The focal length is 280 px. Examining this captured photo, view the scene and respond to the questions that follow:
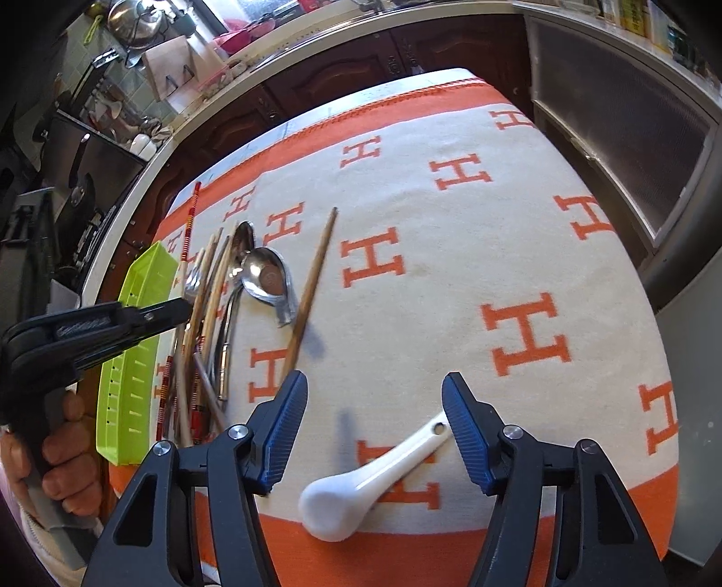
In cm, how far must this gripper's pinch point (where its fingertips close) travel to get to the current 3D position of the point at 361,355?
4.6

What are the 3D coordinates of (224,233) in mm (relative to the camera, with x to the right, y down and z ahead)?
(-186, -94, 300)

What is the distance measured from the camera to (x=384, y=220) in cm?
21.3

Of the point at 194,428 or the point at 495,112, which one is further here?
the point at 495,112

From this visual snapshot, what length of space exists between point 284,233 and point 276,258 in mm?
41

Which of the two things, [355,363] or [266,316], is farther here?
[266,316]

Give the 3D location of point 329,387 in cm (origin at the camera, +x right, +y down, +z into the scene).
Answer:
(-2.8, 5.0, 17.2)

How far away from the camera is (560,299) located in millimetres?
141

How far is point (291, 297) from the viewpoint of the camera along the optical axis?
213 millimetres

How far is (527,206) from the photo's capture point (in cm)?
17.4

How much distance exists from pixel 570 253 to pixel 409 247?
115 millimetres

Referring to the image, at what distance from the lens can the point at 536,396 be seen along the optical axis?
12.6cm

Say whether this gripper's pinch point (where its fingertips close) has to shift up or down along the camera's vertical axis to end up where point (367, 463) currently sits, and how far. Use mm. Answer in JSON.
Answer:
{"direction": "down", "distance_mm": 48}

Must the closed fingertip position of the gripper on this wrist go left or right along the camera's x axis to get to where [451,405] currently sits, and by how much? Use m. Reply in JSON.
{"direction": "right", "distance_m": 0.030}

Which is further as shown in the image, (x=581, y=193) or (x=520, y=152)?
(x=520, y=152)

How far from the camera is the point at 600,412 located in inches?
4.19

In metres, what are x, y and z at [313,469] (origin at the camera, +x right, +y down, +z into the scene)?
(-0.038, 0.101, 0.151)

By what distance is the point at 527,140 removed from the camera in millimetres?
201

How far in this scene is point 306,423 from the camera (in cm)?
16.6

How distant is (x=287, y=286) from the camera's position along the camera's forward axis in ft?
0.697

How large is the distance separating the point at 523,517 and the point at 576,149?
2.429ft

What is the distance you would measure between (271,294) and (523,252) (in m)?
0.195

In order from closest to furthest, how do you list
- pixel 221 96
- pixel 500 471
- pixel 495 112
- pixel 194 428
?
1. pixel 500 471
2. pixel 194 428
3. pixel 495 112
4. pixel 221 96

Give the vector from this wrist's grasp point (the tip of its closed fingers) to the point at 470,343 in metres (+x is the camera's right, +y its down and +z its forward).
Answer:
(0.055, -0.017, 0.023)

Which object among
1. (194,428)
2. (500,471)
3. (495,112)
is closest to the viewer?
(500,471)

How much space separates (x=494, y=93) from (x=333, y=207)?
26.9 cm

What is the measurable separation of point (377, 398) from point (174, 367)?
201 mm
